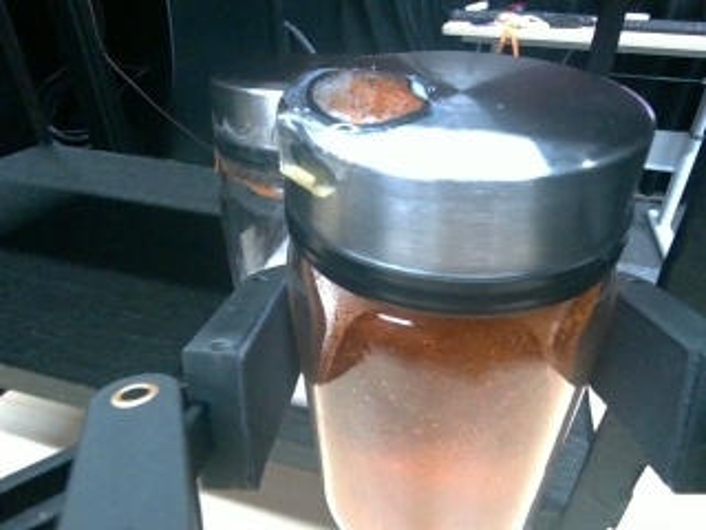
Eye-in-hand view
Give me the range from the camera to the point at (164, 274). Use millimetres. 225
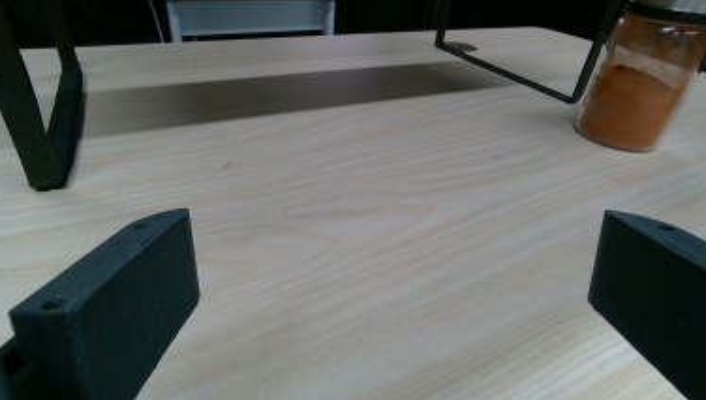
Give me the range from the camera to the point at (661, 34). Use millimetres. 308
